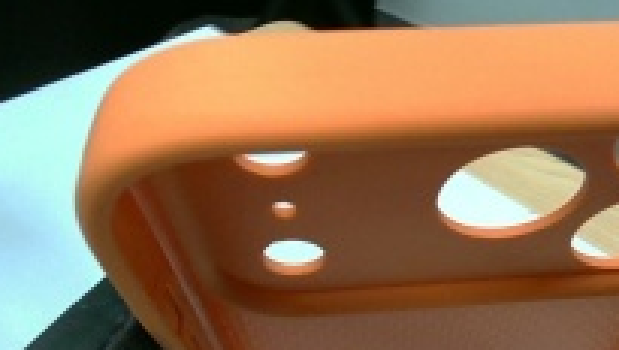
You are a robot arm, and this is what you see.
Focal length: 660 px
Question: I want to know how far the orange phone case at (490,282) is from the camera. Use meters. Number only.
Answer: 0.075

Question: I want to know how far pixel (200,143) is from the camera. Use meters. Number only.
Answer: 0.049

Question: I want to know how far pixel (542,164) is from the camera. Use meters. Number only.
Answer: 0.536

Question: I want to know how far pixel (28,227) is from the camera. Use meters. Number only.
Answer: 0.477

